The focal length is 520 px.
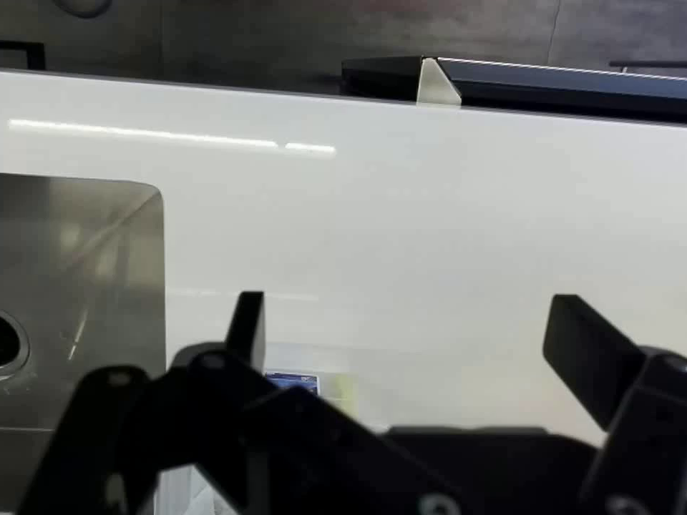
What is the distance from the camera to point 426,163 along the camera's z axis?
0.48 meters

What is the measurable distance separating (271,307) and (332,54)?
5.948 ft

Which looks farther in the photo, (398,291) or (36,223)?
(36,223)

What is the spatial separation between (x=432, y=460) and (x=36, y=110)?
0.47m

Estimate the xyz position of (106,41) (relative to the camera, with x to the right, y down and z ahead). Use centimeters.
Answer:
(-93.0, -85.0, 200.7)

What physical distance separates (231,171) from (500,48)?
2.00m

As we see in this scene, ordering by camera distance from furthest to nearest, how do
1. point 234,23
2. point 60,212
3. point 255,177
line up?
point 234,23
point 60,212
point 255,177

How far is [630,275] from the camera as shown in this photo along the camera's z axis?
1.767 ft

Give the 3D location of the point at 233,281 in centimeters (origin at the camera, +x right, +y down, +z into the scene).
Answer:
(-10.7, 2.3, 50.4)

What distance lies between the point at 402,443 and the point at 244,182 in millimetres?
405

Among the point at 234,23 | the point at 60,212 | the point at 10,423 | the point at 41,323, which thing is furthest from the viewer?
the point at 234,23

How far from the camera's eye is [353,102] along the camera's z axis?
1.504 feet

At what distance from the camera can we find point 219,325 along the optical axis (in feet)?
1.70

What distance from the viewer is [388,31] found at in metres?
2.10

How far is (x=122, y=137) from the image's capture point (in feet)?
1.47

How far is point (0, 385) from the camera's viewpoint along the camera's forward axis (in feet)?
2.31

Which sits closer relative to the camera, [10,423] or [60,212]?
[60,212]

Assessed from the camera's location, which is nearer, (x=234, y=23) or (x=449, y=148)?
(x=449, y=148)

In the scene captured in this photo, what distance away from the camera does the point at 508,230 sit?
51.2 cm

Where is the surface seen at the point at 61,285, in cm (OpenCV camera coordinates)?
(-36.7, 3.7, 65.9)

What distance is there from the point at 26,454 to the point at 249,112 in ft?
2.04

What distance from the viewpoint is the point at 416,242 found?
508 mm

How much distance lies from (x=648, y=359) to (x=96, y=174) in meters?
0.45
